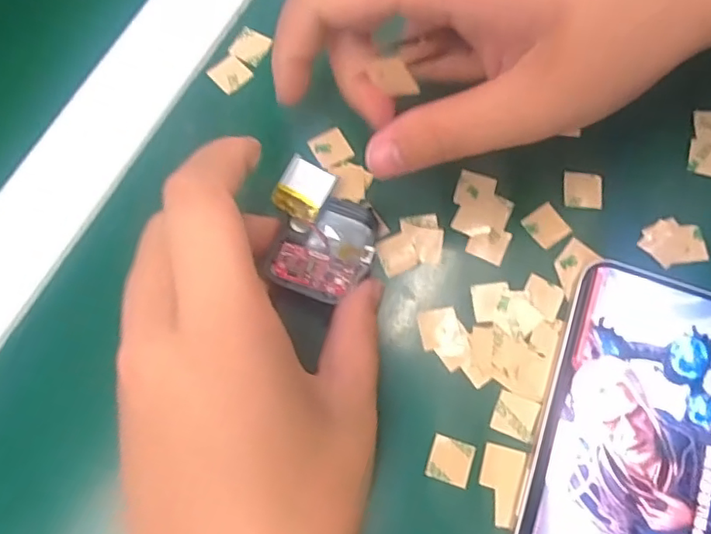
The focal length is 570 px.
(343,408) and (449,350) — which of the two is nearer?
(343,408)

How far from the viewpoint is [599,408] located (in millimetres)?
209

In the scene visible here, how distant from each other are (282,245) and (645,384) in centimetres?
14.5

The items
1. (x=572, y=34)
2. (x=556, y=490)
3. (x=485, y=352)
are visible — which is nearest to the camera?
(x=572, y=34)

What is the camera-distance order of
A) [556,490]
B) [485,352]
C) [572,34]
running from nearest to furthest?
[572,34] → [556,490] → [485,352]

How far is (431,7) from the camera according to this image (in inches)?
6.82

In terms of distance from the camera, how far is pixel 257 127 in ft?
0.848

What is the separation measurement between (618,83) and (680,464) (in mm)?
134

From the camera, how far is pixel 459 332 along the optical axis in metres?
0.223

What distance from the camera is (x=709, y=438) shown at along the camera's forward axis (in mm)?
206

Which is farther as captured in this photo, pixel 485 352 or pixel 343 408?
pixel 485 352

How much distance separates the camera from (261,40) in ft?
0.853

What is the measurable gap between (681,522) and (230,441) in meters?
0.158

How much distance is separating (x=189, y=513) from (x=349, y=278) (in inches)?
3.95

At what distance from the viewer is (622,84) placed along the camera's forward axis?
17.9 centimetres

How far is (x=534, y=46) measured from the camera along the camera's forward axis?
0.172 metres

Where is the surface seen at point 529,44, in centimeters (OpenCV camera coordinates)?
(5.2, -6.7, 17.2)

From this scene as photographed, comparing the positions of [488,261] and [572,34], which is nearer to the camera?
[572,34]

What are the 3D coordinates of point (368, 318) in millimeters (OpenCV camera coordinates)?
(5, 19, 209)

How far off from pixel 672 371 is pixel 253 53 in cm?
21.6

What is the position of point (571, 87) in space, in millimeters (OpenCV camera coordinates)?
(66, -55, 175)

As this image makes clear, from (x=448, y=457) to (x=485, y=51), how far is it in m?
0.142

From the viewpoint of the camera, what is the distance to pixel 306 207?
0.222 meters
